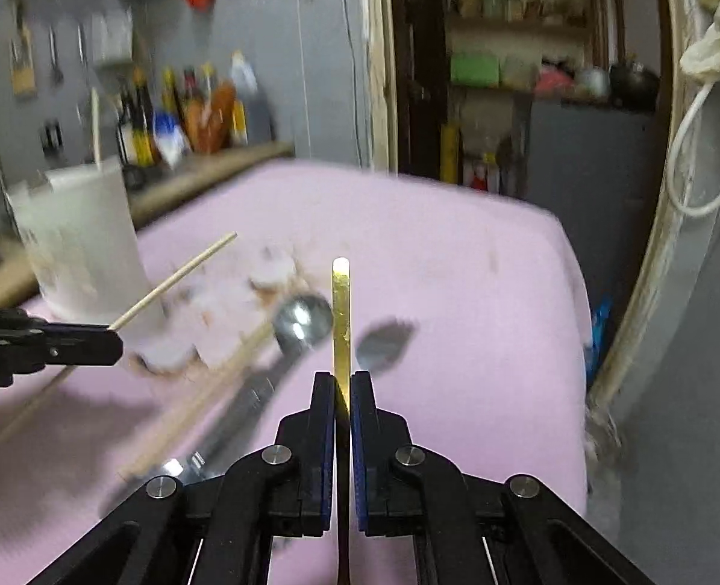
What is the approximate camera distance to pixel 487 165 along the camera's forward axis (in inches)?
66.04

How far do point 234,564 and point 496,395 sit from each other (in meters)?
0.172

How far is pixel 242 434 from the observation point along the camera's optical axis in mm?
181

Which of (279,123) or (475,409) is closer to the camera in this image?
(475,409)

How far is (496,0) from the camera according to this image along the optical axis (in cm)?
137.9

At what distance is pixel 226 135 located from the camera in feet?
2.659

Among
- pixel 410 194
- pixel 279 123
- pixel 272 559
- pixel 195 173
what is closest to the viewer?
pixel 272 559

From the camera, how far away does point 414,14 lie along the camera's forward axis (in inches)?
47.15

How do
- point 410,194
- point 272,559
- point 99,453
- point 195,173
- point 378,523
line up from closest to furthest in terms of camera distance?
1. point 378,523
2. point 272,559
3. point 99,453
4. point 410,194
5. point 195,173

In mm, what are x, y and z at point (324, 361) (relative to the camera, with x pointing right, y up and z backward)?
(-22, -44, -230)

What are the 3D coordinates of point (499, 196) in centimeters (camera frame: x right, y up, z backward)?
(67.4, 45.7, -164.9)

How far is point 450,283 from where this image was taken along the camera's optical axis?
11.40 inches

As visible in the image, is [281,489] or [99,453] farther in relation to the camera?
[99,453]

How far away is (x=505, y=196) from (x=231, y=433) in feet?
5.384

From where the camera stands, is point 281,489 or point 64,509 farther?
point 64,509

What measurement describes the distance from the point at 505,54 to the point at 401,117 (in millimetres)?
1295

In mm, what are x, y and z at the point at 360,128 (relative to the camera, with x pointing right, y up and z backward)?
(4, 384, -809)

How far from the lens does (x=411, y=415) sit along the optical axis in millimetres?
183

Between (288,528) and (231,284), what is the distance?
261 millimetres

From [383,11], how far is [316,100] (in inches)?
10.90

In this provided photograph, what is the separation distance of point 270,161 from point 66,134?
2.003ft

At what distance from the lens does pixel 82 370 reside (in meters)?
0.211

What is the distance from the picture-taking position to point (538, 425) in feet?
0.553
